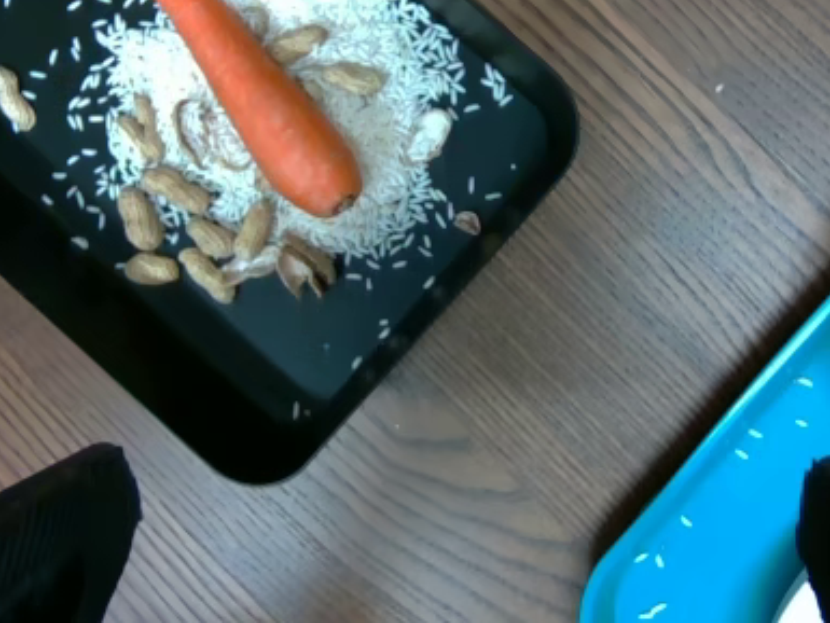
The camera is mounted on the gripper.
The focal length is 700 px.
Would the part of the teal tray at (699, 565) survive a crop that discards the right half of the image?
no
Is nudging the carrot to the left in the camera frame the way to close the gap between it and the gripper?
no
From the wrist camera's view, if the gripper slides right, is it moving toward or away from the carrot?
away from
